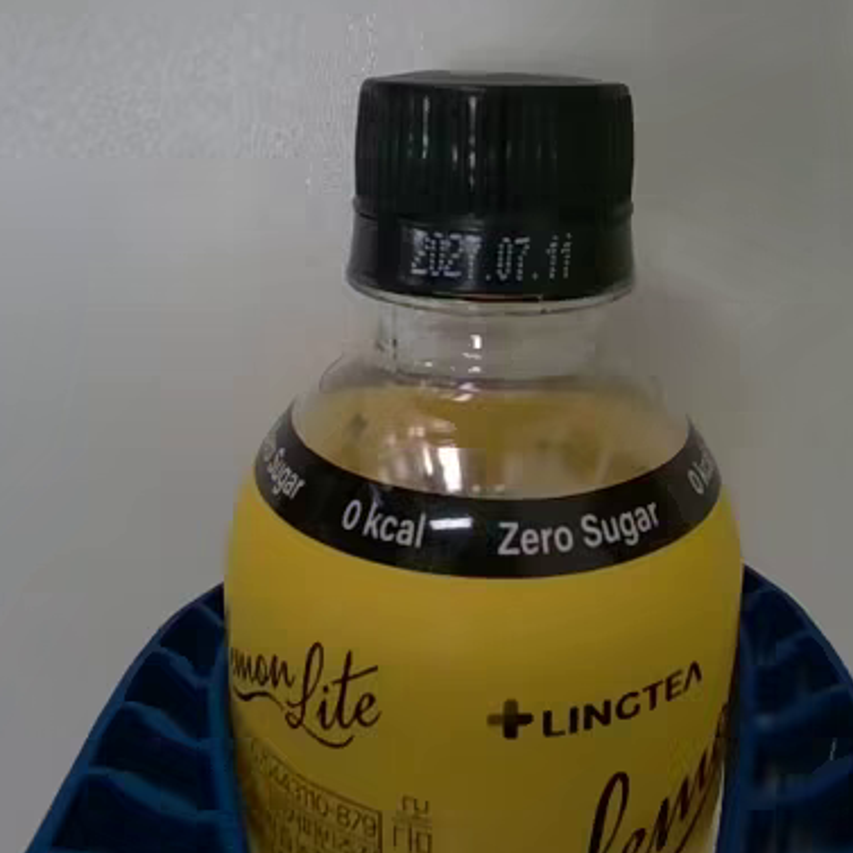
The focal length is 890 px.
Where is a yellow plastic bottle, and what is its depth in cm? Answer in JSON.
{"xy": [487, 756], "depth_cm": 9.3}
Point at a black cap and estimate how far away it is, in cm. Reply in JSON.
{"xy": [496, 173], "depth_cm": 9.6}
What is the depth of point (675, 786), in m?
0.102
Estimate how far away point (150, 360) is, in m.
0.142
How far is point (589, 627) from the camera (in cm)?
9.3
